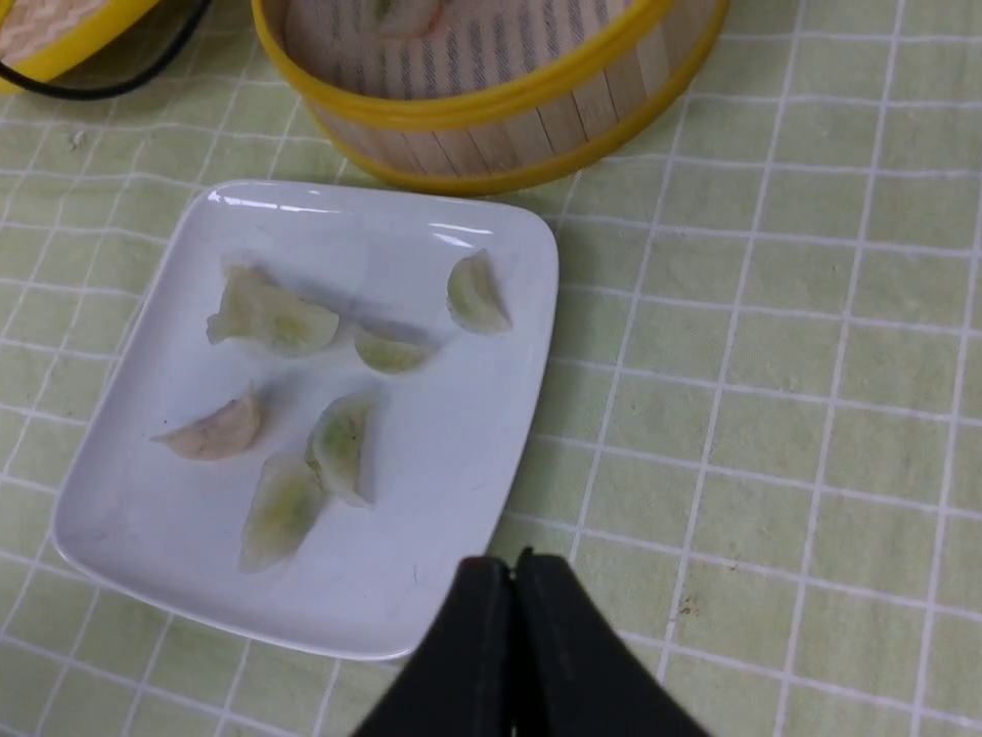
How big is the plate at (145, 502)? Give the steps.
Actual size ≈ 23.8 cm
Edges: (237, 634), (385, 192)
Apparent size = √((385 − 237)² + (634 − 192)²) = 466 px
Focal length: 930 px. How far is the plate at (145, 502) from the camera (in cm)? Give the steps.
Depth = focal length × actual size ÷ apparent size = 930 × 23.8 ÷ 466 = 47.5 cm
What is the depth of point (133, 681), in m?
0.454
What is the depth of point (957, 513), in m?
0.363
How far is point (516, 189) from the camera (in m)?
0.493
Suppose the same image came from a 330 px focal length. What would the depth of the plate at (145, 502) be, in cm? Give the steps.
Depth = focal length × actual size ÷ apparent size = 330 × 23.8 ÷ 466 = 16.9 cm
